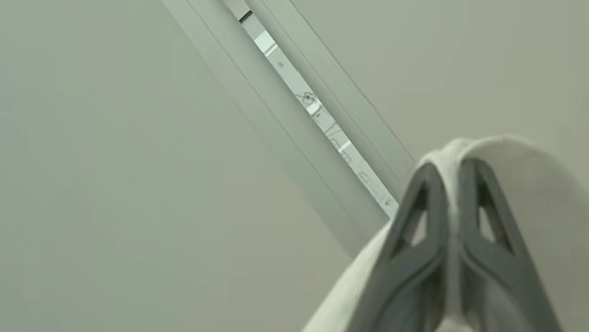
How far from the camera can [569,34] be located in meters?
0.341

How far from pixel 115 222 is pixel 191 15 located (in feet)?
0.628

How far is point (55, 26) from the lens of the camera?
1.762 ft

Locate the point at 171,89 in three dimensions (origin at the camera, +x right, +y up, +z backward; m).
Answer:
(-0.101, 0.066, -0.485)

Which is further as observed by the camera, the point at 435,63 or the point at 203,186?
the point at 203,186

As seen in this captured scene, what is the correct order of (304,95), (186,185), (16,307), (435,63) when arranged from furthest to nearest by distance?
(16,307)
(186,185)
(304,95)
(435,63)

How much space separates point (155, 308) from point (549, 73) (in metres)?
0.378

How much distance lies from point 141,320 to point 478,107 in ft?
1.105

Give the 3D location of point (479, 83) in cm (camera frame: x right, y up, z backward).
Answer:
(13.6, 6.1, -37.2)

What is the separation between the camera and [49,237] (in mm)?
544

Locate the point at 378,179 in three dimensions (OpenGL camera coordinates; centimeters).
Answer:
(6.5, -1.1, -40.6)

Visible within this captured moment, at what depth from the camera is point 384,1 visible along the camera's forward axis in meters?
0.406

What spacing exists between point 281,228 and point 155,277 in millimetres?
125

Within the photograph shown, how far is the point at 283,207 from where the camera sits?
0.441 m

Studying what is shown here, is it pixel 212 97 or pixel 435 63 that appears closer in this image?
pixel 435 63

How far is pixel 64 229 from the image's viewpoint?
0.536 m

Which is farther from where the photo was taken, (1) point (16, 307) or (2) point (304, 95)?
(1) point (16, 307)

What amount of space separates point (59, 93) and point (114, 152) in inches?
3.20

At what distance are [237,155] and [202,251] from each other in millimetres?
85

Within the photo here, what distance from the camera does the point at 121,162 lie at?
509 millimetres

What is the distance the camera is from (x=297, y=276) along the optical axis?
1.427 ft

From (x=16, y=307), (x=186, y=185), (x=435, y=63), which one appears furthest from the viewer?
(x=16, y=307)

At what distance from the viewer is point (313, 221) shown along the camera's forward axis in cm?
43.0
